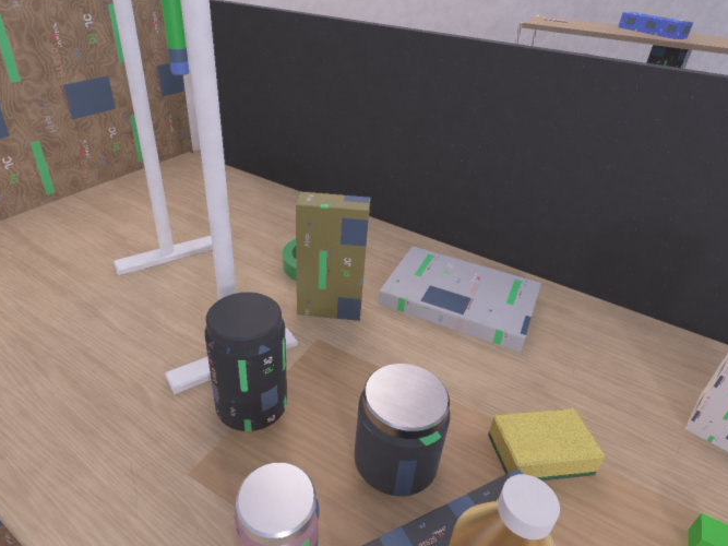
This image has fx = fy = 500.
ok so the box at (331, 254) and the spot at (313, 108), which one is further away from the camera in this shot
The spot at (313, 108).
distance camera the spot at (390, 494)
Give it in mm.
480 millimeters.
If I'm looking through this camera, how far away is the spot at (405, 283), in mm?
734 millimeters.
